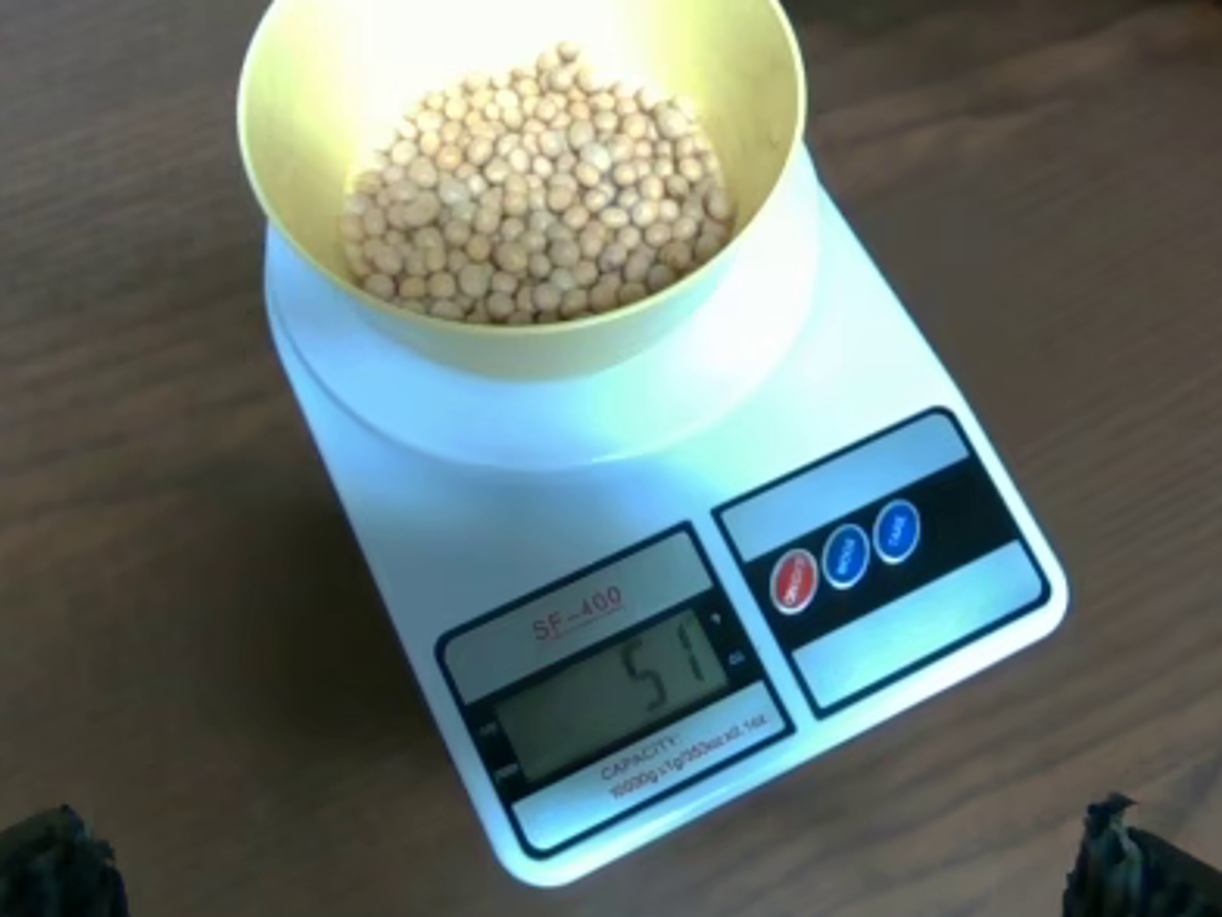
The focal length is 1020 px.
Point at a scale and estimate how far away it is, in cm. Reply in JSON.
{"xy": [388, 528], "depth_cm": 24.1}
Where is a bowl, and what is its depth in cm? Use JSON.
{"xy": [765, 198], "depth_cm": 20.8}
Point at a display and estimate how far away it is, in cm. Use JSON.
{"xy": [625, 700], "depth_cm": 23.3}
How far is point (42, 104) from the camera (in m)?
0.31
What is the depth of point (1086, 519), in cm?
26.8
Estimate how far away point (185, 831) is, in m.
0.24
